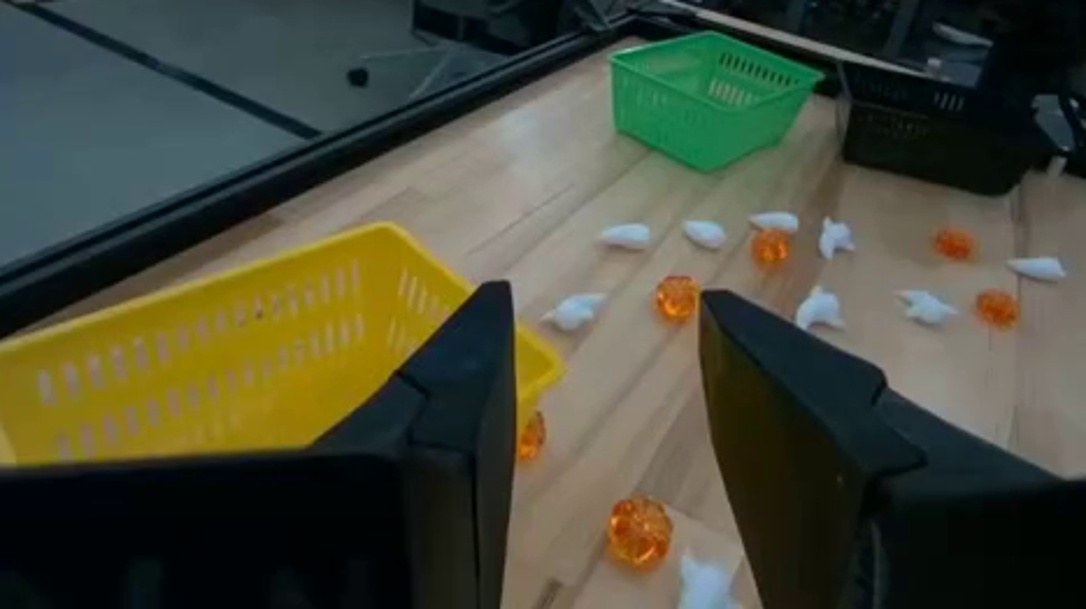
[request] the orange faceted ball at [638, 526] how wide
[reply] 2.2 cm
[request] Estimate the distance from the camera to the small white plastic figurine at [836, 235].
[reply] 47.5 cm
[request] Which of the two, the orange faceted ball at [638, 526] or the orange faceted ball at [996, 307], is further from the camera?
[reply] the orange faceted ball at [996, 307]
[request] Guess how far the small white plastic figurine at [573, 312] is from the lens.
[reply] 36.9 cm
